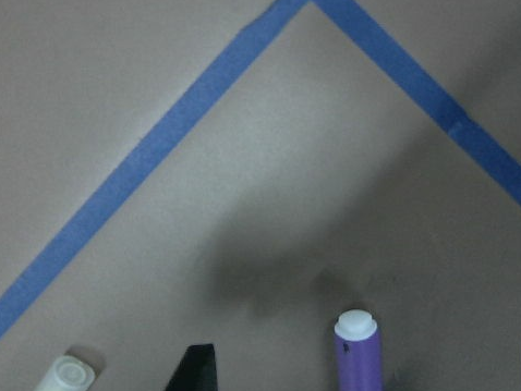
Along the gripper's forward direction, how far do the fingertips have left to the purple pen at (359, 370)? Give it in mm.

15 millimeters.

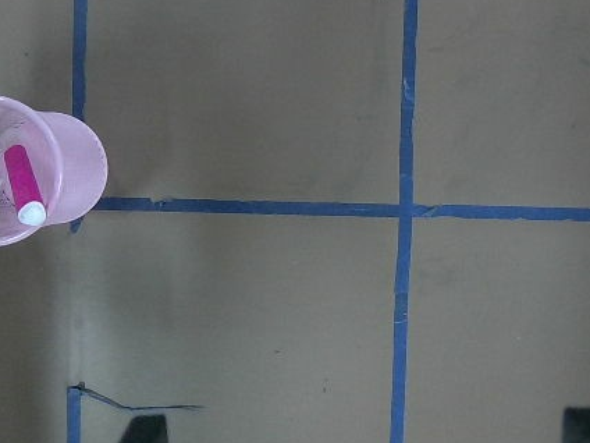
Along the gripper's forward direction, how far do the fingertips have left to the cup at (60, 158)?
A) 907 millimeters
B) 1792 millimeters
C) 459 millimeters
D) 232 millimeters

D

